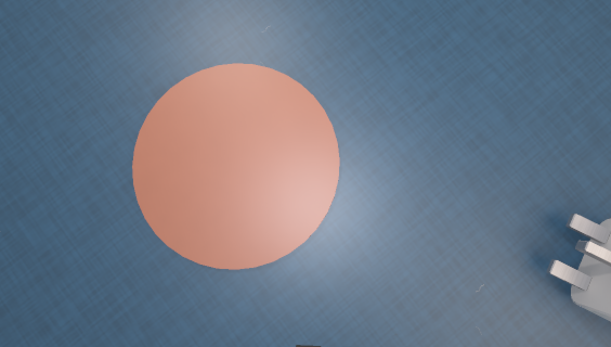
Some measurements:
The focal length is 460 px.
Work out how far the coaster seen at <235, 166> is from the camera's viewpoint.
Roughly 216 mm
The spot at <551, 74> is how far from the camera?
Roughly 215 mm
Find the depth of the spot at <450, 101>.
Roughly 217 mm
